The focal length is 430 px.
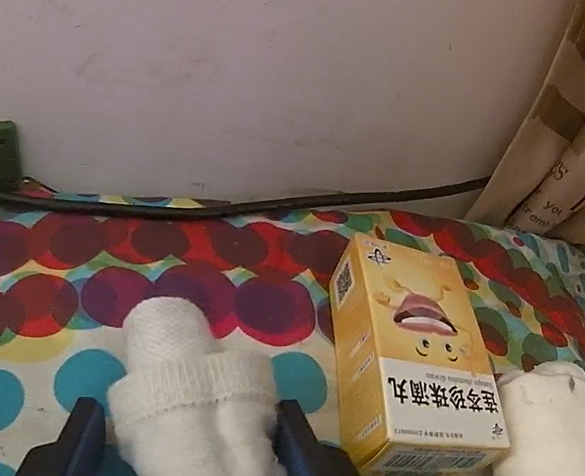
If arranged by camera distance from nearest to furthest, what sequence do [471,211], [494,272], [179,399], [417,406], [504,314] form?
[179,399], [417,406], [504,314], [494,272], [471,211]

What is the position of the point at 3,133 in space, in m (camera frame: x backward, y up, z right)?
(-0.161, 0.053, -0.127)

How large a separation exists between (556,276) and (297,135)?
0.660 ft

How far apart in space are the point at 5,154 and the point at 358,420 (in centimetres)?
18.6

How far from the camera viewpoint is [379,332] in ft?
0.43

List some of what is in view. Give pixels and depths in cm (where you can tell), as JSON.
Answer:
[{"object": "yellow medicine box", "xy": [411, 362], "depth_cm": 12.6}, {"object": "rolled white sock", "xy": [194, 427], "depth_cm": 8.5}, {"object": "black cable", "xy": [123, 211]}]

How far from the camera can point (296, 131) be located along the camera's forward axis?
0.689 feet

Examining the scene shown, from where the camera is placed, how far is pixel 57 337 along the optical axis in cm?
12.4

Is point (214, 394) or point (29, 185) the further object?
point (29, 185)

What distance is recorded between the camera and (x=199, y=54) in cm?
17.2

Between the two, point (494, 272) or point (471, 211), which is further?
point (471, 211)

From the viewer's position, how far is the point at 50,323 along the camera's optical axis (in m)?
0.13

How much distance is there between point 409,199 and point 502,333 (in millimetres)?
86

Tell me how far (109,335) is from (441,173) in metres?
0.20

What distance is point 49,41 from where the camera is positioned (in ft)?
0.48

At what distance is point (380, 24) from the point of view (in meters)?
0.18

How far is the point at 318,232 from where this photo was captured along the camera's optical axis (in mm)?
203

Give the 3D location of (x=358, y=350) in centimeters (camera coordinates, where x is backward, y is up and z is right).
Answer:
(-13.7, -3.6, 2.3)
